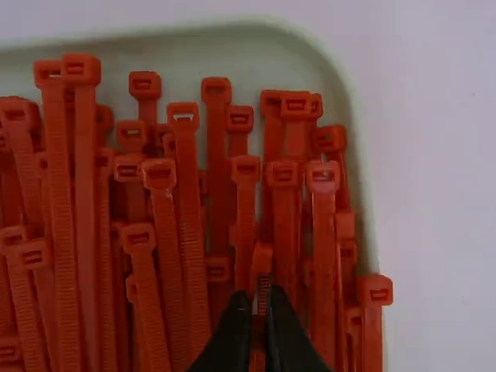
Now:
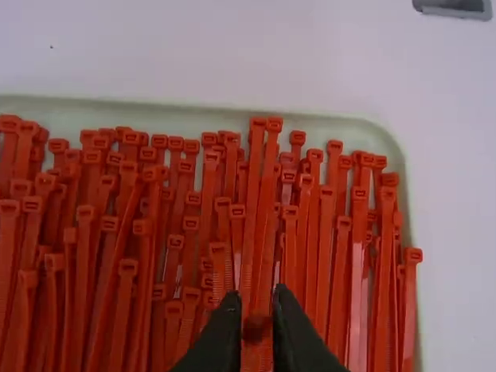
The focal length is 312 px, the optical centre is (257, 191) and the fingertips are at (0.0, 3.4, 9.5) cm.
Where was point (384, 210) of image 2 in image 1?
[315, 211]
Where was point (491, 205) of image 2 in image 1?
out of view
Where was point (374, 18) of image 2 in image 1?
out of view
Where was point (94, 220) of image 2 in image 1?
out of view
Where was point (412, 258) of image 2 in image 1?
[373, 299]
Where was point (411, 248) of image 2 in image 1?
[371, 279]
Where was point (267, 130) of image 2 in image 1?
[68, 83]
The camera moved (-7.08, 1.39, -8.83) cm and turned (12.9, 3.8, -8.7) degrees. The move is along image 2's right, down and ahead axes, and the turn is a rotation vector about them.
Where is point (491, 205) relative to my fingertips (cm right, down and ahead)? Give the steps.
Match in image 1: out of view, so can't triangulate
Depth ≈ 20.8 cm
Right of the camera ≈ 15.8 cm
Down from the camera ≈ 1.0 cm
From the fingertips = (right, down, depth) - fingertips = (15.8, 1.0, 20.8) - (0.0, 3.4, 9.5) = (15.8, -2.4, 11.3) cm
Between the fingers? no
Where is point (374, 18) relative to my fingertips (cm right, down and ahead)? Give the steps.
Match in image 1: out of view, so can't triangulate
Depth ≈ 23.0 cm
Right of the camera ≈ 8.7 cm
Down from the camera ≈ -12.9 cm
From the fingertips = (right, down, depth) - fingertips = (8.7, -12.9, 23.0) - (0.0, 3.4, 9.5) = (8.7, -16.3, 13.5) cm
Between the fingers? no
